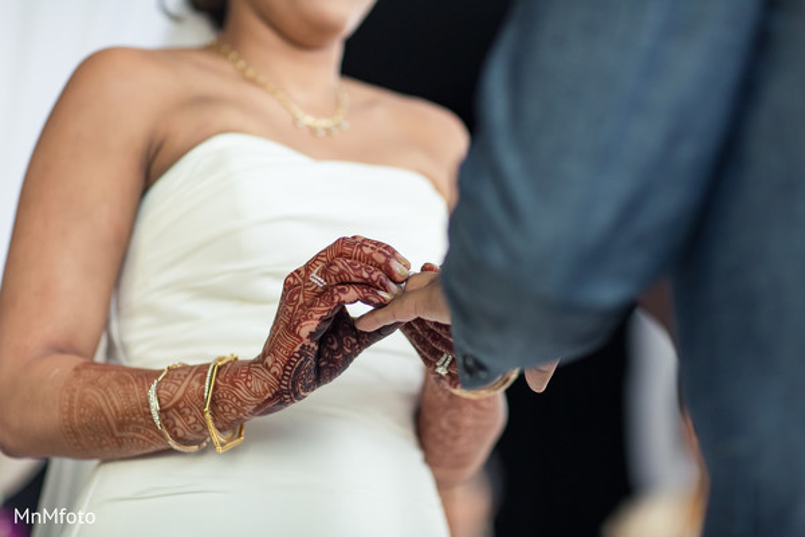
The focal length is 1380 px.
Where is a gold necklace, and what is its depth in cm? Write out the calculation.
Pixel: (286, 100)
Opposite edges: (207, 46), (345, 129)
Apparent size = √((345 − 207)² + (129 − 46)²) = 161 px
Actual size ≈ 15.4 cm
Depth = focal length × actual size ÷ apparent size = 1380 × 15.4 ÷ 161 = 132.0 cm
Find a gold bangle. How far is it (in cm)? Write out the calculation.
Pixel: (211, 427)
Opposite edges: (215, 359), (223, 451)
Apparent size = √((223 − 215)² + (451 − 359)²) = 92 px
Actual size ≈ 6.8 cm
Depth = focal length × actual size ÷ apparent size = 1380 × 6.8 ÷ 92 = 102.0 cm
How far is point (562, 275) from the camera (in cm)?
65.4
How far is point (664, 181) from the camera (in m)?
0.649
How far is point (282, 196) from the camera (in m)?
1.162
